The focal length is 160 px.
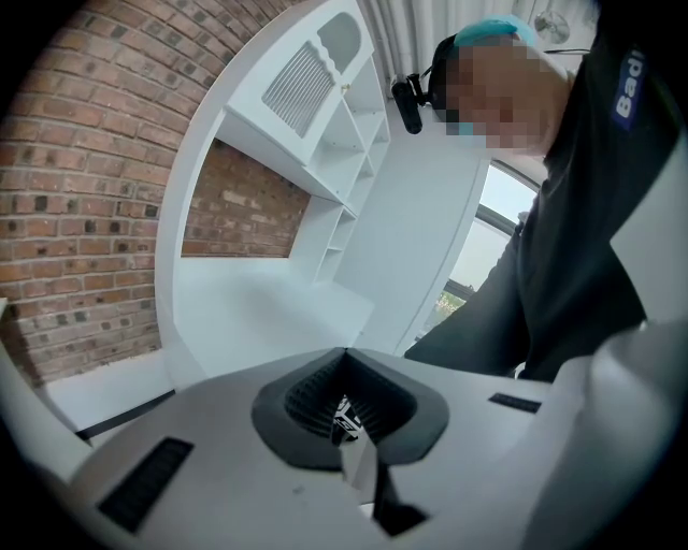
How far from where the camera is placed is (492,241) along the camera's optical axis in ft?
4.467

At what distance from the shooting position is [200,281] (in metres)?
0.483

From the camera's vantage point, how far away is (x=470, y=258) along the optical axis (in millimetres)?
1479

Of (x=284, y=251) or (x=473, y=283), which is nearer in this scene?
(x=284, y=251)

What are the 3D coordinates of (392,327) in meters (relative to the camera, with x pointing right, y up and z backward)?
(0.457, -0.514, -1.439)

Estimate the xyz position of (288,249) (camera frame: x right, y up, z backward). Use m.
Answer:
(-0.387, 0.159, -1.099)

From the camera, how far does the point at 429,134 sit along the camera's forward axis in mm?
1161

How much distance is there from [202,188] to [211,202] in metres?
0.068

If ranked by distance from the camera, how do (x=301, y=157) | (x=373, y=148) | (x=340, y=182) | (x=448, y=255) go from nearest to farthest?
(x=301, y=157) < (x=340, y=182) < (x=373, y=148) < (x=448, y=255)

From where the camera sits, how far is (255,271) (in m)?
0.757

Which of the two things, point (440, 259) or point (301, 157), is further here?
point (440, 259)

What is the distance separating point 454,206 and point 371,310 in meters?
1.138

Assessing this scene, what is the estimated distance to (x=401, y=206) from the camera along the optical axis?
132.8 cm

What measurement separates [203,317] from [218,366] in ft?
0.570

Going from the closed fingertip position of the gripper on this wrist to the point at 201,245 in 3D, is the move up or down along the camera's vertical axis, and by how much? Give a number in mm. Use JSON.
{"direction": "up", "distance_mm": 165}

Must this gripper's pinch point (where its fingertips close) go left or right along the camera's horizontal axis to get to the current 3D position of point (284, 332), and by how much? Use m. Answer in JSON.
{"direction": "left", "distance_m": 0.197}

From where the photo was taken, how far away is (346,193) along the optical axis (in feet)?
2.698

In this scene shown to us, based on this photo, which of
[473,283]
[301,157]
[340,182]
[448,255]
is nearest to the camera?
[301,157]

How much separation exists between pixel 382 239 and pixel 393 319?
2.449ft

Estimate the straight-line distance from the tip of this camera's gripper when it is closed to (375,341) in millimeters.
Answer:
1554

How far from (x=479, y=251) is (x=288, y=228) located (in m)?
1.862

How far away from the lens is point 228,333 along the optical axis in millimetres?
364

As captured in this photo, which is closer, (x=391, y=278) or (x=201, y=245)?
(x=201, y=245)

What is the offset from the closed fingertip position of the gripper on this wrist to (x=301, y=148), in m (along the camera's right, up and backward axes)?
(-0.133, 0.419, -0.294)

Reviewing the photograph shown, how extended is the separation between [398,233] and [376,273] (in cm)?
40.2

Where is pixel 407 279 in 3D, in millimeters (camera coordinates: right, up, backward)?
(562, -66, -1368)

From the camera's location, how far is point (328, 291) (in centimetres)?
99.8
